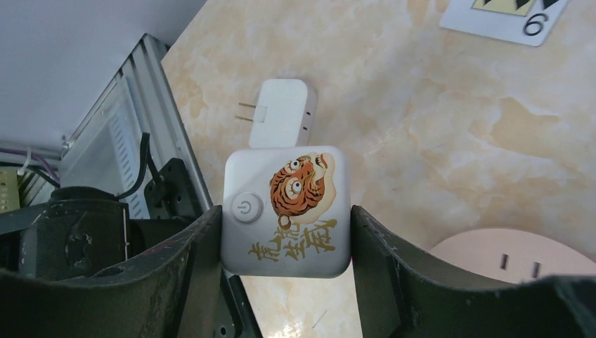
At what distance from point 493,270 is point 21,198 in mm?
763

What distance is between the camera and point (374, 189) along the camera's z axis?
22.0 centimetres

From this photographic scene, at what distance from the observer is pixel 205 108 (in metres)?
0.34

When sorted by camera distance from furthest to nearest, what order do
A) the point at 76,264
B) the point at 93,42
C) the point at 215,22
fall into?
the point at 93,42 → the point at 215,22 → the point at 76,264

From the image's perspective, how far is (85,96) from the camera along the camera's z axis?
0.47m

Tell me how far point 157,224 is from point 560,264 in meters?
0.28

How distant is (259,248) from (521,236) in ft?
0.42

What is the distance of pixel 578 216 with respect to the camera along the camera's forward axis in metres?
0.16

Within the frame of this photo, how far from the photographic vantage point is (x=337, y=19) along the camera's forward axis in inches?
10.13

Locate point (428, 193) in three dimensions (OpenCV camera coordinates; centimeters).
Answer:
(8.6, 1.5, 20.0)

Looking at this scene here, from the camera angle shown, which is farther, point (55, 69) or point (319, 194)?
point (55, 69)

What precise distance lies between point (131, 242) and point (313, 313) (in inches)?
6.26

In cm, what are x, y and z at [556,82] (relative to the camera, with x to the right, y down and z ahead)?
(14.7, -5.0, 17.0)

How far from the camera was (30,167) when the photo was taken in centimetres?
49.1

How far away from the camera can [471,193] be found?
18.7 centimetres

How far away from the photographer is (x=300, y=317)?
0.787 ft

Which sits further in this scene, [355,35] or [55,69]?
[55,69]

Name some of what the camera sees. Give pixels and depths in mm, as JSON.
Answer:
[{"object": "socket", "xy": [284, 212], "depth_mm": 127}, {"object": "plug", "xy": [281, 122], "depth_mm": 256}]
